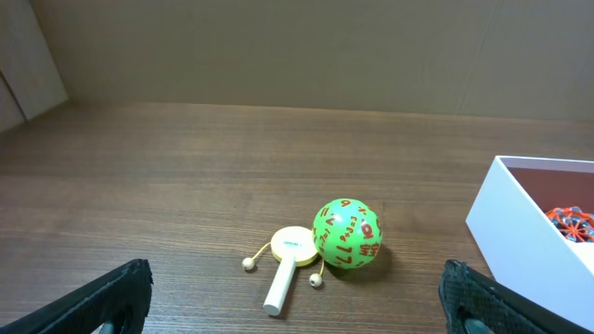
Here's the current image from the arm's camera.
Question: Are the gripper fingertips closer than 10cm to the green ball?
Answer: no

